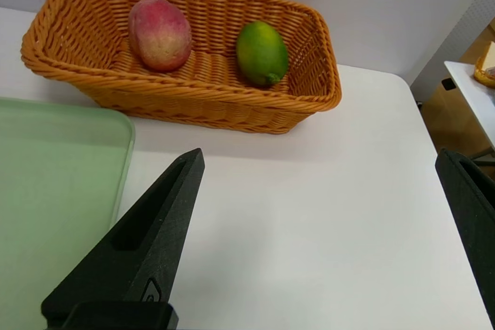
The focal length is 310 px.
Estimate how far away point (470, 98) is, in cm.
104.6
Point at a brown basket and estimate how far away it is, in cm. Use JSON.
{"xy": [75, 52], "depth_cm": 31.3}
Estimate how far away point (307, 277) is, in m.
0.299
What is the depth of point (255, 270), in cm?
29.1
